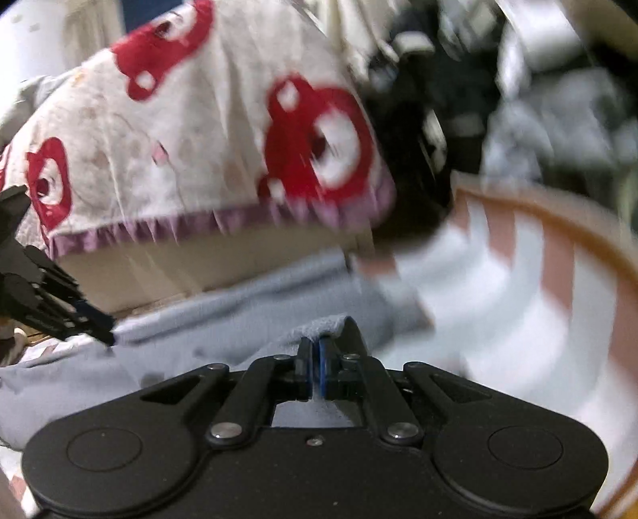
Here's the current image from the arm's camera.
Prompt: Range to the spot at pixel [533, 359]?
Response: It's 0.226 metres away.

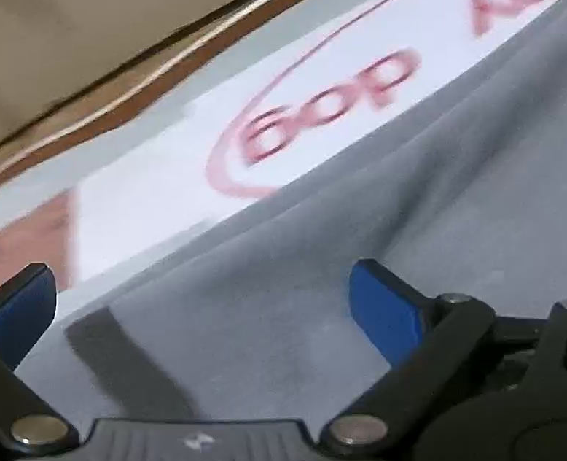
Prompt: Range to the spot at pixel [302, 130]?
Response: It's 0.234 metres away.

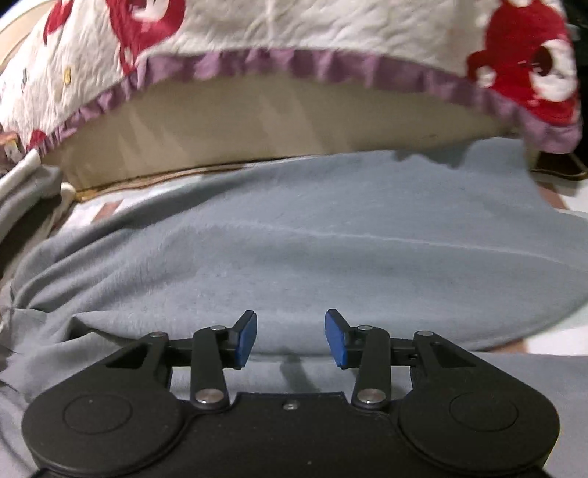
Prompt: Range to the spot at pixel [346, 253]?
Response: It's 0.267 metres away.

